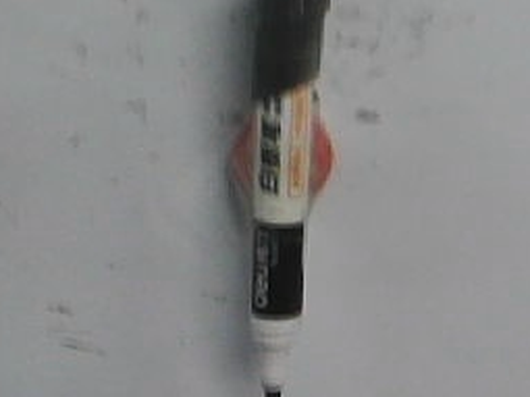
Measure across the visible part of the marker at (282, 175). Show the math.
Actual span ≈ 2.6 cm
Edge pixels: (237, 175), (327, 175)
Span in the image = 327 − 237 = 90 px
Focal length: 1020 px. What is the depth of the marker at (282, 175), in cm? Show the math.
Distance from the camera = focal length × actual span / span in the image = 1020 × 2.6 / 90 = 29.5 cm
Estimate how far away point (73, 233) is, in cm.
31.5
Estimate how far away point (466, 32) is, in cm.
30.7
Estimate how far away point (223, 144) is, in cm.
31.1
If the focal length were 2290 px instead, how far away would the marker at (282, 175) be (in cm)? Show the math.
Distance from the camera = focal length × actual span / span in the image = 2290 × 2.6 / 90 = 66.2 cm
